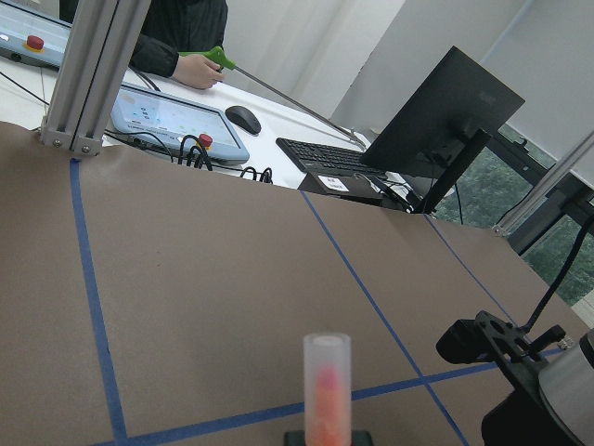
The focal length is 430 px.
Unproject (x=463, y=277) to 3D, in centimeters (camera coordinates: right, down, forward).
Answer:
(35.3, 11.1, 91.3)

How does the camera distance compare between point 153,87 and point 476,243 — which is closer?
point 153,87

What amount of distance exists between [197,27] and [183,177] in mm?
887

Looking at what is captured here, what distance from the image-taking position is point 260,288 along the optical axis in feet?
1.771

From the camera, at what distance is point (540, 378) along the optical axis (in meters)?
0.326

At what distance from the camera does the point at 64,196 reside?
0.479 metres

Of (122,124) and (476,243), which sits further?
(476,243)

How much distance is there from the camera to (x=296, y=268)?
613 millimetres

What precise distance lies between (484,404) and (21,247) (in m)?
0.604

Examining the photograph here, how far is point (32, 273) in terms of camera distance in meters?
0.388

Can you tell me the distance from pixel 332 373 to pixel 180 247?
40.8 centimetres

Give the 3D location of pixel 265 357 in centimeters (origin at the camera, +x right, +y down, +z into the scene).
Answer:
(-3.3, 14.1, 45.9)

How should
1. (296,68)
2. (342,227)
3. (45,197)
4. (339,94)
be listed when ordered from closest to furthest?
(45,197) → (342,227) → (339,94) → (296,68)

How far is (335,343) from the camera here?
14.2 cm

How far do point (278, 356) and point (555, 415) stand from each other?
0.263 m

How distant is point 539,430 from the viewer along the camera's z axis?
0.306 metres

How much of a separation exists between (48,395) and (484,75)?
1.054 meters

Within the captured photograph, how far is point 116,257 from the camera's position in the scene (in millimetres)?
453

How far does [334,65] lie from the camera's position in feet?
7.808

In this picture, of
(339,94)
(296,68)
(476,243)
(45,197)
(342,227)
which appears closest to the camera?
(45,197)

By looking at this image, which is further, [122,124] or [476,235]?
[476,235]

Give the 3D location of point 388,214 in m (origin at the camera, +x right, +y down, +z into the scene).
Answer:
(0.203, -0.024, 0.959)

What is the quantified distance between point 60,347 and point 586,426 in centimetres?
39.5
